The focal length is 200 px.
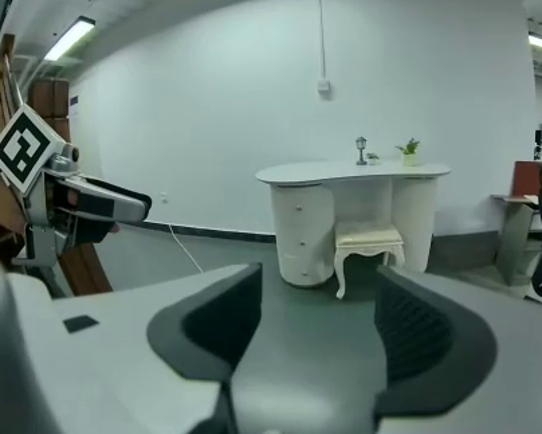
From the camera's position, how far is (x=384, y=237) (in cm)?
100.6

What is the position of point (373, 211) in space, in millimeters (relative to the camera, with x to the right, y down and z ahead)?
(833, -18, 1541)

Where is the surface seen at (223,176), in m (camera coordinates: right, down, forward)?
(-0.450, -0.361, 1.895)

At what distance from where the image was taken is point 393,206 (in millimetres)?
1164

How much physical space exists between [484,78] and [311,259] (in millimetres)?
1989

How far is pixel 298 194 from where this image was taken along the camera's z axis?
1099 mm

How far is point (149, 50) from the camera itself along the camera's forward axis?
1.684 metres

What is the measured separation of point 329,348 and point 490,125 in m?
1.994

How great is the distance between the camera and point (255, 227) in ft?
6.506

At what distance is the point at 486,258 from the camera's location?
132.1cm

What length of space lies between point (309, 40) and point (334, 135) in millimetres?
801

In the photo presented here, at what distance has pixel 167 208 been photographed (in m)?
2.318

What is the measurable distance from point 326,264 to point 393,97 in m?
1.324

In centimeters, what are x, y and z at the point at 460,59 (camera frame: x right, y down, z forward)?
(144.2, -116.1, 81.9)

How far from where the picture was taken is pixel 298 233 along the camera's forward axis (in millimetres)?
1212

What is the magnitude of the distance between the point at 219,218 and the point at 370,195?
1.447 m

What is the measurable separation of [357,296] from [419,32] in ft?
6.572

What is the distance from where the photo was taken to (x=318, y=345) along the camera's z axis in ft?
3.208

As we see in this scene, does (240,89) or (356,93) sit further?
(240,89)

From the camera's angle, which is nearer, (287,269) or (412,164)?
(412,164)

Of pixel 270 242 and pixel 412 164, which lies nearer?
pixel 412 164
